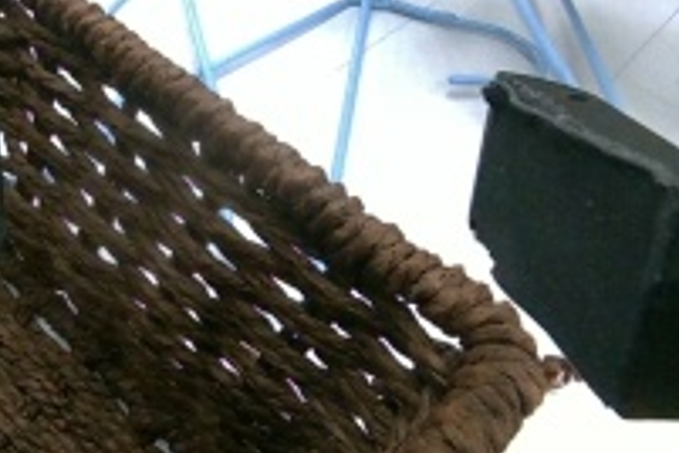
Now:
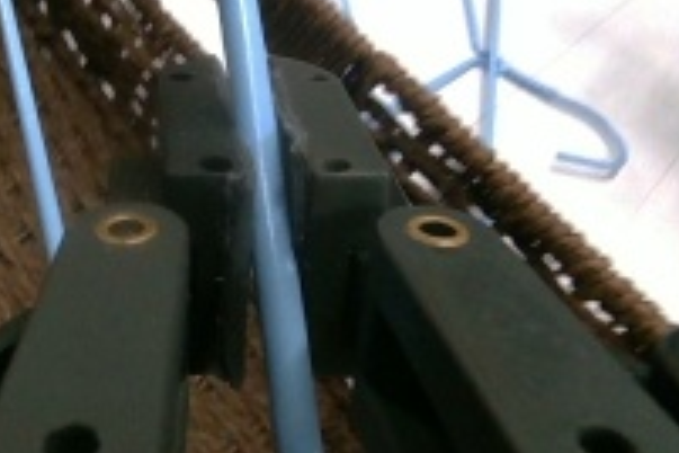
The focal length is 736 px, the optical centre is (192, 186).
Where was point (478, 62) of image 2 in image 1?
[354, 0]
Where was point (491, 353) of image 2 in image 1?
on the gripper
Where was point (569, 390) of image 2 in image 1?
on the gripper
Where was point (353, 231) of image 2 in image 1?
on the gripper
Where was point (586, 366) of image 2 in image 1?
on the gripper
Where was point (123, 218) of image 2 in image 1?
on the gripper
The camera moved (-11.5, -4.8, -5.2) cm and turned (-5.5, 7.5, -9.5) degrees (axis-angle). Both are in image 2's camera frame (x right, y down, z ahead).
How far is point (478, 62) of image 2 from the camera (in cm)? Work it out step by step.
In image 1: (354, 0)
Lens distortion: small
With the camera's turn undone = (354, 0) rotated by (5.5, -7.5, 9.5) degrees = (293, -50)
Parallax in x = 293 − 478 = -185 px
Pixels from centre = 293 − 192 = 101 px
Depth = (focal length × move right − pixels from centre × move ahead) / parallax = (736 × (-11.5) − 101 × (-5.2)) / (-185) = (-8464 − (-525.2)) / (-185) = -7938.8 / (-185) = 42.9 cm
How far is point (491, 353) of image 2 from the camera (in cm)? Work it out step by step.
In image 1: it moves with the camera, so can't triangulate
Estimated depth ≈ 6.2 cm
